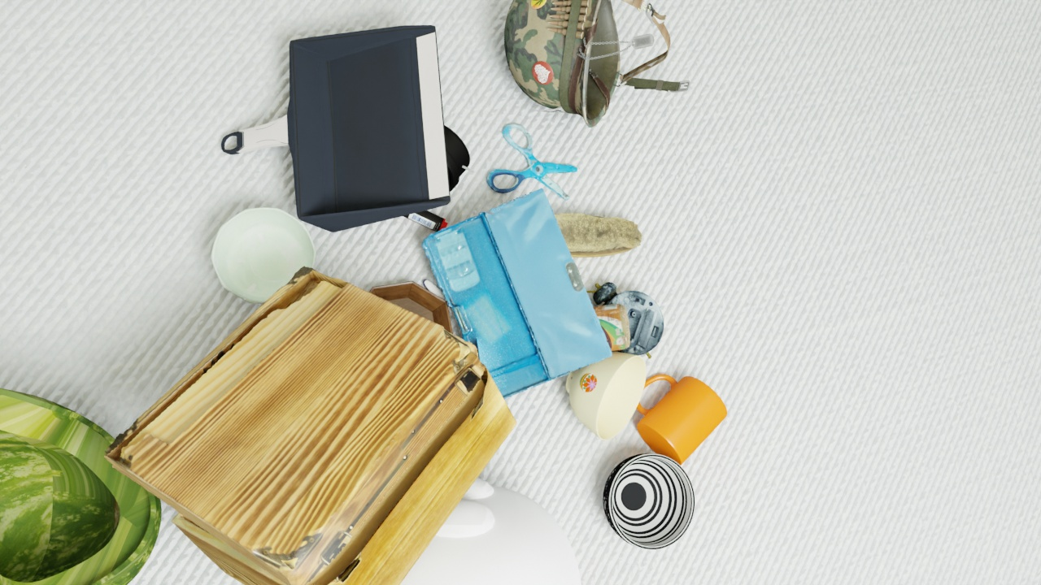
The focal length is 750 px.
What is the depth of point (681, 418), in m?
0.97
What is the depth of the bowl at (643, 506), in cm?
98.1
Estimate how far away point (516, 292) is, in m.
0.92
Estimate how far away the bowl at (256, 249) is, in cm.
90.1
